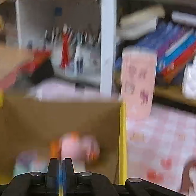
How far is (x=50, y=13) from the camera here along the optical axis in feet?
3.283

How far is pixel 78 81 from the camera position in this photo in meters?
0.858

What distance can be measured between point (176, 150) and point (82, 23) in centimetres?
73.1

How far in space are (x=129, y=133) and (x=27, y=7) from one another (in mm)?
679

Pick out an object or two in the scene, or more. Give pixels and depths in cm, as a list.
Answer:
- box [123, 132]: 31.2 cm

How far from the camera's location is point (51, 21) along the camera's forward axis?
1.013 m

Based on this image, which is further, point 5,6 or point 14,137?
point 5,6

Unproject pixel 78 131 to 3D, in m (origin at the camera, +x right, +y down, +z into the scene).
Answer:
(-0.036, 0.064, 0.423)

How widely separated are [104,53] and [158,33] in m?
0.184

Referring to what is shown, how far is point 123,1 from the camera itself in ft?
2.164

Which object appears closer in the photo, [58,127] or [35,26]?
[58,127]

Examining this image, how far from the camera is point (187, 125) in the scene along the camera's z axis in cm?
56.2

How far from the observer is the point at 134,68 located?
52.9 cm

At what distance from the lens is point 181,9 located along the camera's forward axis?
0.621 metres

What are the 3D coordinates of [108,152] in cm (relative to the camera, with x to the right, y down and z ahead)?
(2.1, 10.5, 43.5)

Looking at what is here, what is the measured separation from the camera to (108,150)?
17.10 inches

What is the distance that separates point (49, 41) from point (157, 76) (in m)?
0.500

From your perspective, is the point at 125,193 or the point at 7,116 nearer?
the point at 125,193
